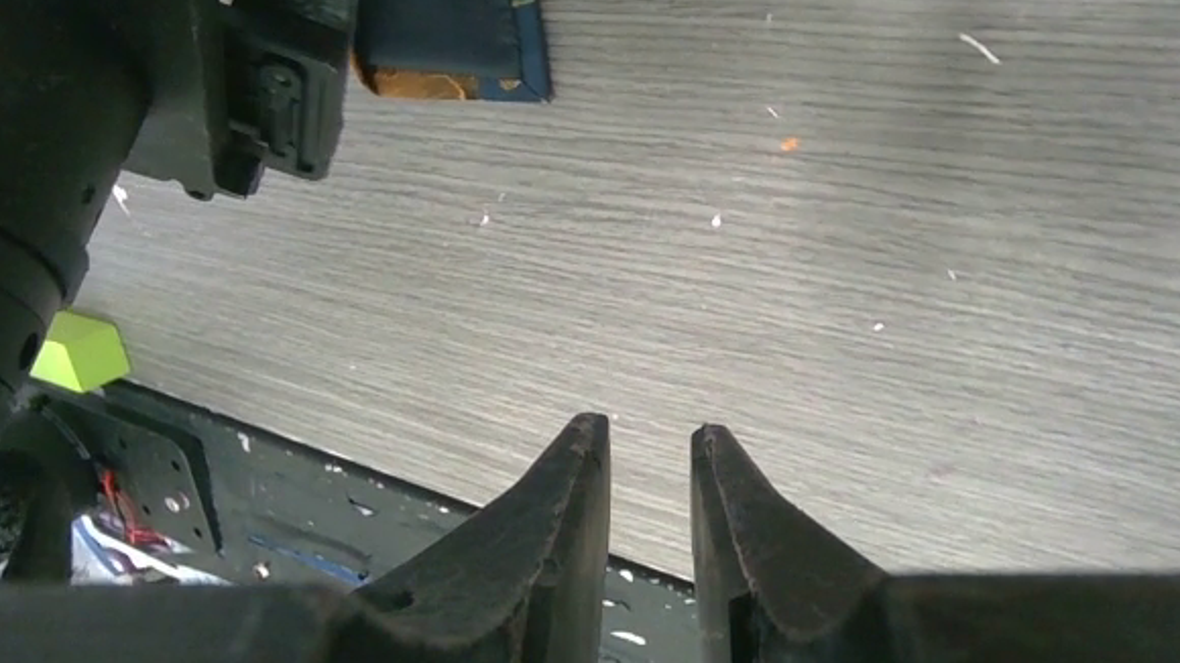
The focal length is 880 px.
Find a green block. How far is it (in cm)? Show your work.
Location: (80, 365)
Edge pixels: (72, 391), (97, 321)
Apparent size = √((97 - 72)² + (391 - 321)²) = 74 px
True size ≈ 3.4 cm
Distance from the camera = focal length · true size / apparent size = 880 · 3.4 / 74 = 40.4 cm
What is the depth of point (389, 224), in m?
0.29
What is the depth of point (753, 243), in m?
0.23
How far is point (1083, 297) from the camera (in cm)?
19.5
